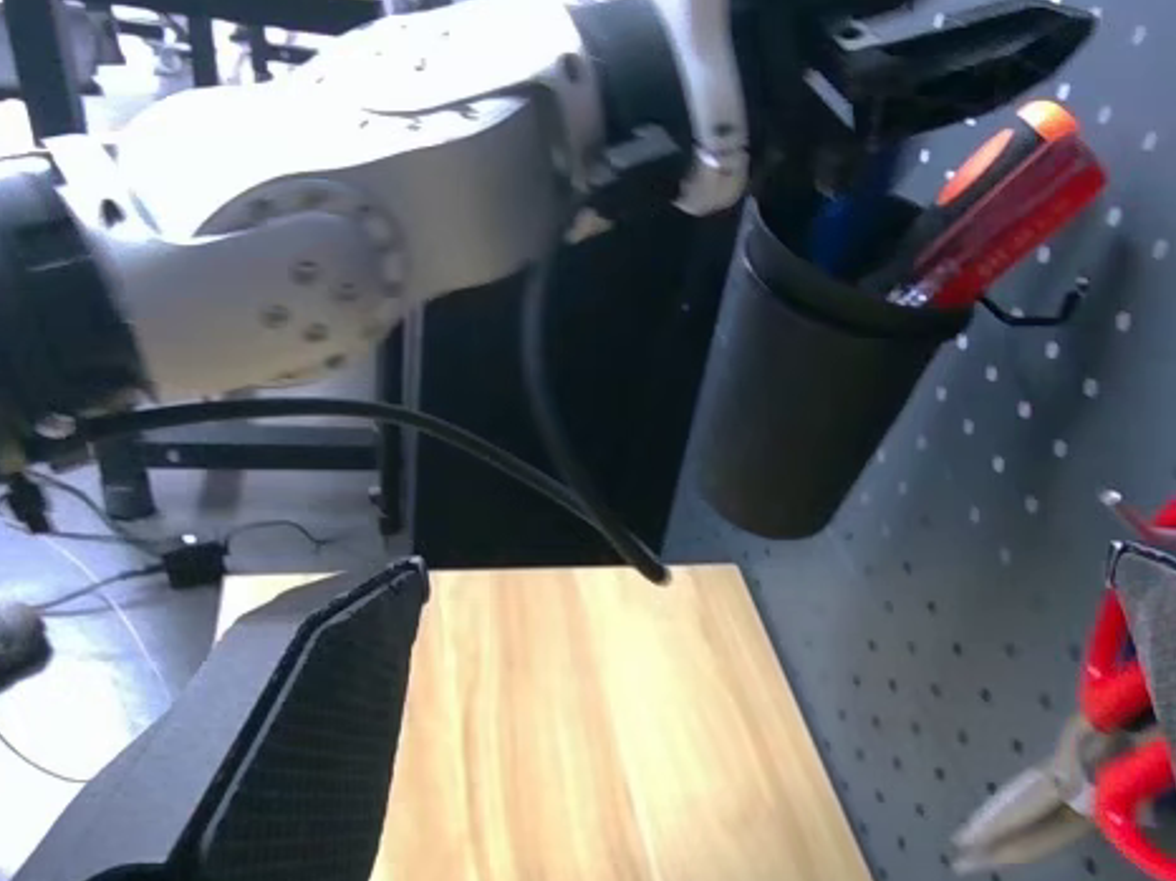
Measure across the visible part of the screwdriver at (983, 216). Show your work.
Real span ≈ 3.2 cm
Endpoints: (949, 179), (1021, 257)
Span in pixels = √((1021 - 949)² + (257 - 179)²) = 106 px
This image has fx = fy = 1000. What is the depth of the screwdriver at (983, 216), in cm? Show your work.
Depth = focal length × real span / span in pixels = 1000 × 3.2 / 106 = 30.2 cm
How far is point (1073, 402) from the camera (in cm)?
31.4
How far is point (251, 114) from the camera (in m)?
0.225
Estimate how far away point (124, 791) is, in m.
0.065
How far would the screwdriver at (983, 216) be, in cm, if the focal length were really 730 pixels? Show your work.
Depth = focal length × real span / span in pixels = 730 × 3.2 / 106 = 22.0 cm
